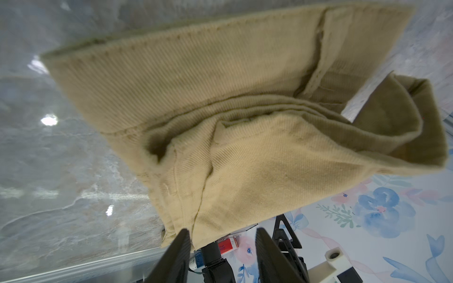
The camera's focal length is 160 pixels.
After going 2.8 inches forward, am I still short of the bunched pants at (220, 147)?
(1) No
(2) Yes
(1)
Self-check: in my camera frame, up or down to aim at the bunched pants?
(1) down
(2) up
(2)
